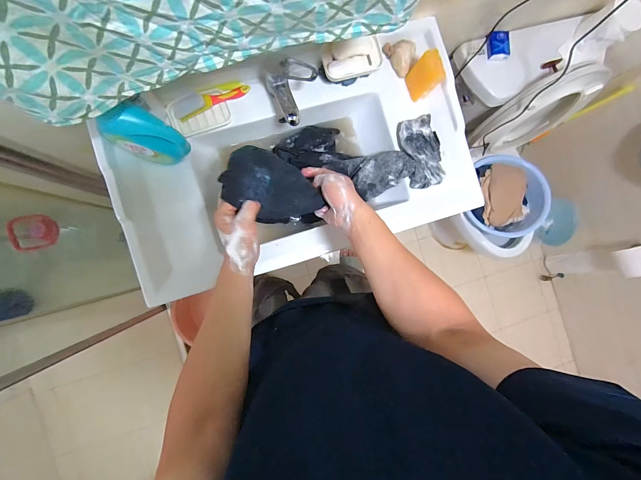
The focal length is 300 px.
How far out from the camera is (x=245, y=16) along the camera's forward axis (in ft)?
1.13

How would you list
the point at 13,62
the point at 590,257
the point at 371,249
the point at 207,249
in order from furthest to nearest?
the point at 590,257, the point at 207,249, the point at 371,249, the point at 13,62

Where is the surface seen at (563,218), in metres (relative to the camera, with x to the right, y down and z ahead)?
(1.173, -0.104, 1.436)

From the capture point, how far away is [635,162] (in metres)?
1.07

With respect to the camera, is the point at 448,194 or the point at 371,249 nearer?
the point at 371,249

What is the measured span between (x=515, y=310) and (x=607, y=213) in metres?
0.65

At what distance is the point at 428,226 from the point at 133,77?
55.03 inches

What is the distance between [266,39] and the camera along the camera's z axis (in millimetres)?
391

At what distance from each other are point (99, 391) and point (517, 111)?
2.10 m

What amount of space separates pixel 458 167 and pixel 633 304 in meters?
1.28

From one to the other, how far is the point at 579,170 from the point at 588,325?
0.86m

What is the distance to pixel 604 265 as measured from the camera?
135.4 cm

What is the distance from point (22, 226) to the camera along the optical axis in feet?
3.00

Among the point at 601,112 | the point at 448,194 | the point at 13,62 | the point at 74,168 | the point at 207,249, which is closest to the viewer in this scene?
the point at 13,62

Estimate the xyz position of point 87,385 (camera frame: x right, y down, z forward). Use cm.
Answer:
(-113.1, 70.6, 143.5)

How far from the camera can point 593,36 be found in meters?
0.82

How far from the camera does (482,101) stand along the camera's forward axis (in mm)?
902

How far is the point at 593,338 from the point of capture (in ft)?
5.18

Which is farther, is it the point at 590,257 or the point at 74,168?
the point at 590,257

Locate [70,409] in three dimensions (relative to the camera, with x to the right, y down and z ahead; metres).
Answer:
(-1.167, 0.794, 1.382)

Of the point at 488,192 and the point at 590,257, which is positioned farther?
the point at 590,257

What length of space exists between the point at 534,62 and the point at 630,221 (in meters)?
0.82

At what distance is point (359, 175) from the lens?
0.73 metres
